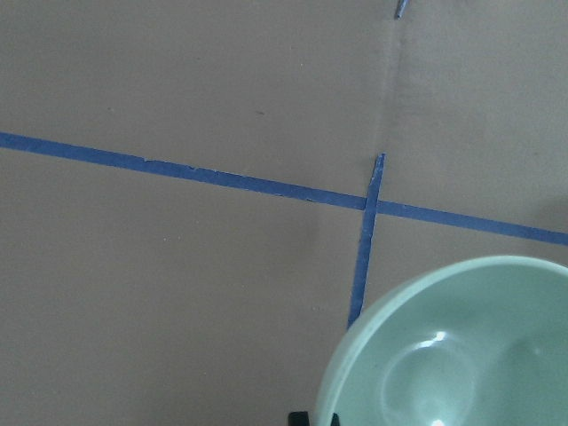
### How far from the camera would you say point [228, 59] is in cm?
29.6 cm.

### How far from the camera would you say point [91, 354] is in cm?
27.8 cm.

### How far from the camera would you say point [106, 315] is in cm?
28.0 cm.

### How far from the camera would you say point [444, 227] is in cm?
32.2 cm.

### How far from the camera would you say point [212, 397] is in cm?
29.0 cm.

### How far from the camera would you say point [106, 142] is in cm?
28.1 cm.

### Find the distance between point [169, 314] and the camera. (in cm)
28.7 cm.

